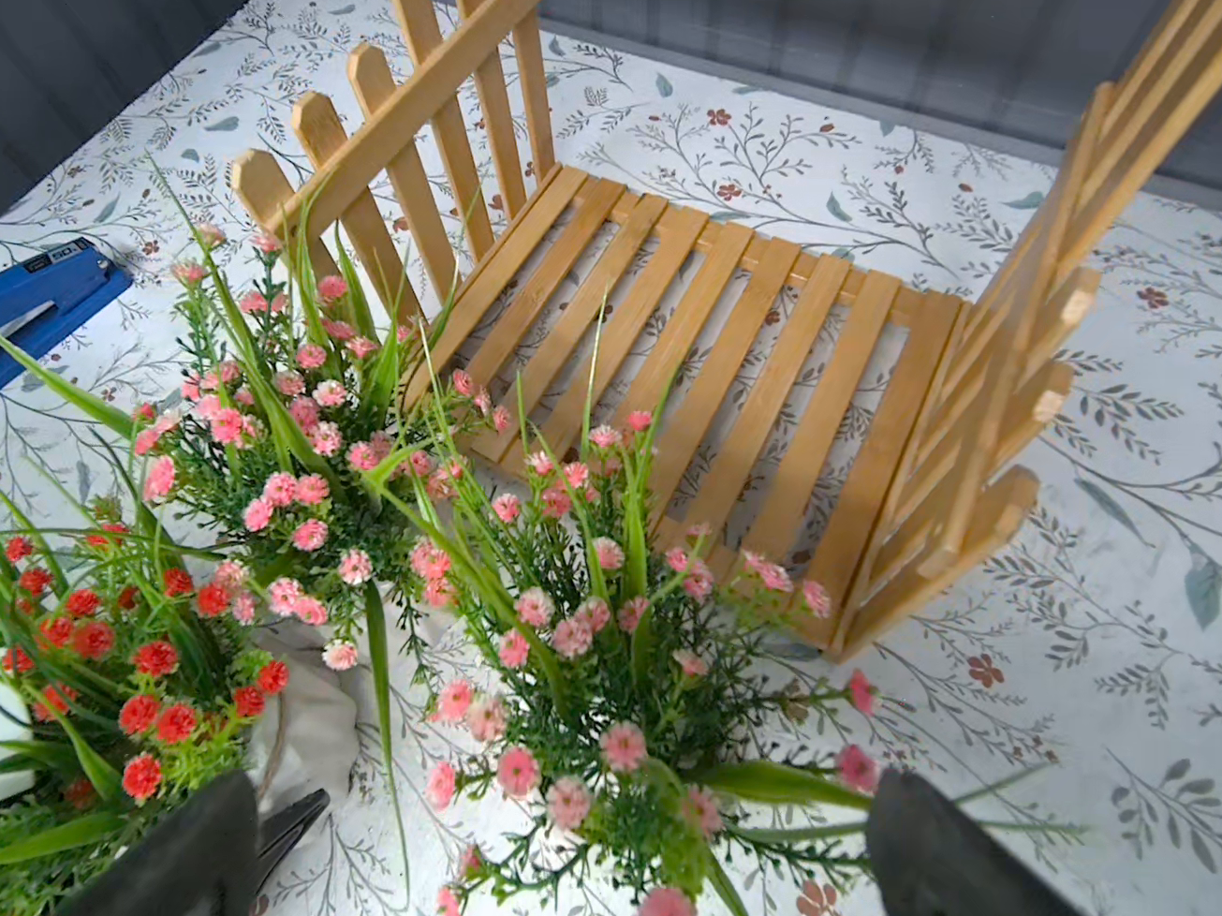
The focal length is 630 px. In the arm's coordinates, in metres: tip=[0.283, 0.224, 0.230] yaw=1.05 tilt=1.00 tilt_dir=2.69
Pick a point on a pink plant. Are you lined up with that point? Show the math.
Pink plant: at (623, 740)
Going straight down, the gripper lands at: (610, 831)
Offset right in the image ≈ 0.004 m
Offset up in the image ≈ 0.016 m
Image right, in the arm's axes = (cos(yaw), sin(yaw)) = (cos(1.05), sin(1.05)) = (0.498, 0.867)
Image up, in the arm's axes = (-sin(yaw), cos(yaw)) = (-0.867, 0.498)
Move = offset right × image right + offset up × image up = 0.004 × (0.498, 0.867) + 0.016 × (-0.867, 0.498) = (-0.012, 0.011) m
Target = tip + move = (0.283, 0.224) + (-0.012, 0.011) = (0.271, 0.235) m
Distance to move = √((-0.012)² + 0.011²) = 0.016 m
Lined up (within 0.02 m)? 0.016 < 0.02, so yes
